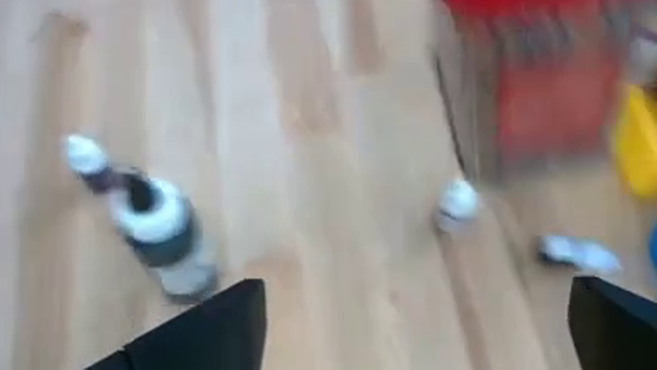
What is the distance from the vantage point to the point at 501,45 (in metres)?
0.127

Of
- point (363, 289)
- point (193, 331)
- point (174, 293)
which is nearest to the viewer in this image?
point (193, 331)

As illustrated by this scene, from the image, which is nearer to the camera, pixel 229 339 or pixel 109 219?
pixel 229 339

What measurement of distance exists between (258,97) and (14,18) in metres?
0.203

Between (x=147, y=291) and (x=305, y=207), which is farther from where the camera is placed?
(x=305, y=207)

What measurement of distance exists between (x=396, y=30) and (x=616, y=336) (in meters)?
0.391

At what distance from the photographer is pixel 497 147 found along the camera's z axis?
0.502ft

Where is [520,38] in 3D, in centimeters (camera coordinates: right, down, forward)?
(4.4, -3.3, 12.5)

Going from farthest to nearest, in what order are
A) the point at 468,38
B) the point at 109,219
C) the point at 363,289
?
1. the point at 109,219
2. the point at 363,289
3. the point at 468,38

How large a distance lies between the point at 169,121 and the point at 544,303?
10.86 inches

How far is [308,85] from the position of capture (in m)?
0.416

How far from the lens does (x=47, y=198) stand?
36.8cm

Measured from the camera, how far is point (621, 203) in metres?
0.361

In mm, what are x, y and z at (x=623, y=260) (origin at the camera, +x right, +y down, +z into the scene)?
(189, 48, 340)

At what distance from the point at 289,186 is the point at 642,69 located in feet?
0.828

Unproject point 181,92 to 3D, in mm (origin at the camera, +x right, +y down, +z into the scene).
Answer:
(-104, -66, 414)

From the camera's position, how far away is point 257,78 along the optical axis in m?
0.419

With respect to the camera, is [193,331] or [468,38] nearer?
[193,331]

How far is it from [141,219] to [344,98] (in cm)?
19.8

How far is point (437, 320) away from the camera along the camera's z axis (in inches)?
12.67

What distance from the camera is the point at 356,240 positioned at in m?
0.350

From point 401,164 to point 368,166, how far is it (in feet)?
0.073

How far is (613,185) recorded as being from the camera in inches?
14.53
